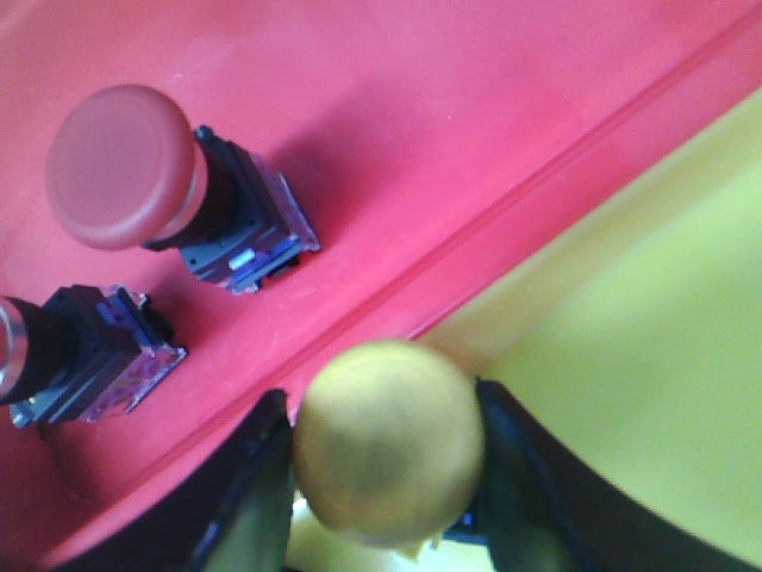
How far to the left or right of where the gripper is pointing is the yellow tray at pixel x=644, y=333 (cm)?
7.2 centimeters right
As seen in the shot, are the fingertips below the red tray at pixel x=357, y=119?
Yes
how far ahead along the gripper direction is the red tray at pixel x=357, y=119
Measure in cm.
10.8 centimeters
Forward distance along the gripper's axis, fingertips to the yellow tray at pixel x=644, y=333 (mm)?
53 millimeters
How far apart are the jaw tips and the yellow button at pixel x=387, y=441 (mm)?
19 millimeters
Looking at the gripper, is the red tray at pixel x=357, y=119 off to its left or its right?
Left
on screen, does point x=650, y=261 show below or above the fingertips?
Above
